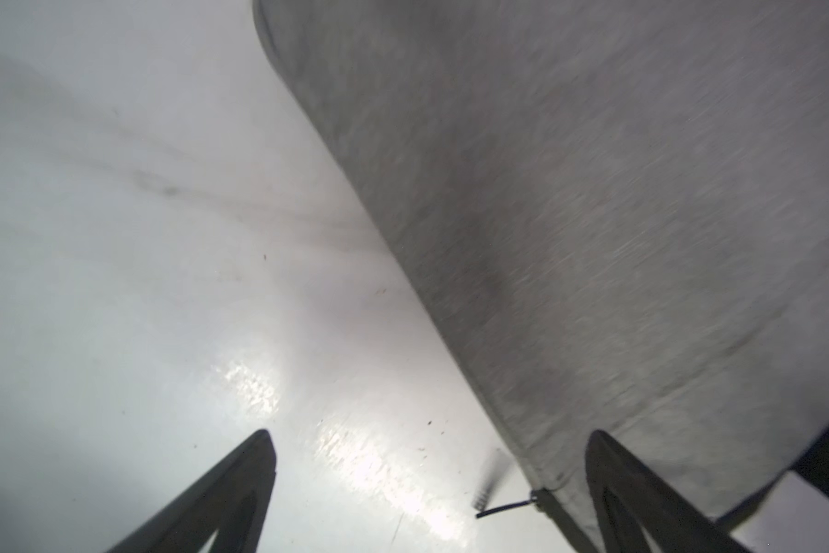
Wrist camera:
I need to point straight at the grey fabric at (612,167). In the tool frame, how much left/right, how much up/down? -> right: 0.079m, up: 0.065m
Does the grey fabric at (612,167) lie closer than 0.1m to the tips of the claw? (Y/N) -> N
